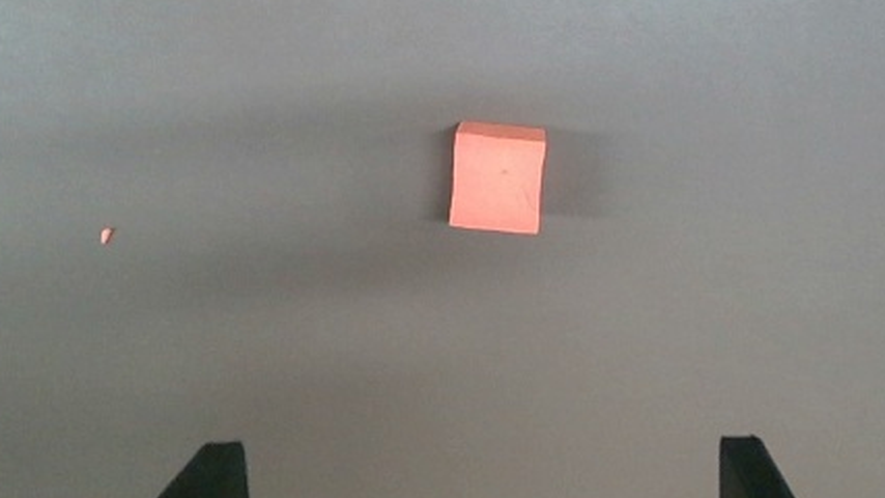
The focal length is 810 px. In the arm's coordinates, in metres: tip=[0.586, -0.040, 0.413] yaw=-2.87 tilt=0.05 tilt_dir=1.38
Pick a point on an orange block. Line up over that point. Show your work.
Orange block: pixel (498, 156)
Spot straight below the gripper: (527, 162)
Error right in the image ~ -0.019 m
Error up in the image ~ 0.003 m
Image right, in the arm's axes = (cos(yaw), sin(yaw)) = (cos(-2.87), sin(-2.87)) = (-0.963, -0.268)
Image up, in the arm's axes = (-sin(yaw), cos(yaw)) = (0.268, -0.963)
Move = error right * image right + error up * image up = -0.019 * (-0.963, -0.268) + 0.003 * (0.268, -0.963) = (0.019, 0.002) m
Target = tip + move = (0.586, -0.040) + (0.019, 0.002) = (0.605, -0.038) m
Length of the move = sqrt(0.019**2 + 0.002**2) = 0.019 m
Lined up already (within 0.02 m)? 0.019 < 0.02, so yes
